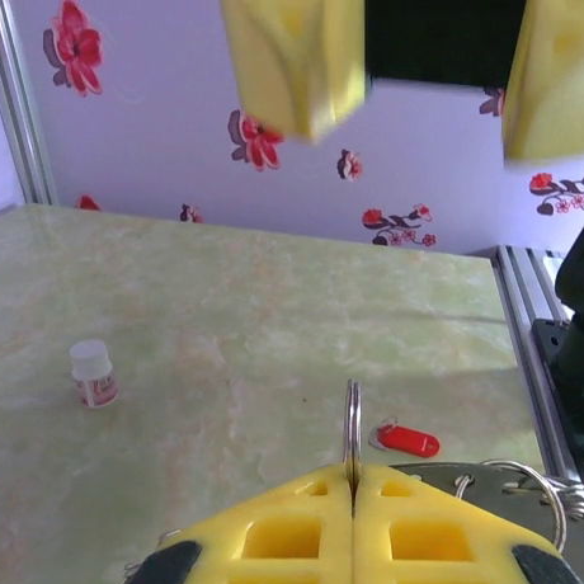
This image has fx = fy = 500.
From the camera's view, which of the two is not the rightmost: the red key at (394, 437) or the small white-capped bottle at (92, 371)?
Answer:
the small white-capped bottle
Putting the red key at (394, 437) and the small white-capped bottle at (92, 371) in a lunchbox without changing their sideways order in the image, on which side does the red key at (394, 437) end up: right or left?
Answer:
right
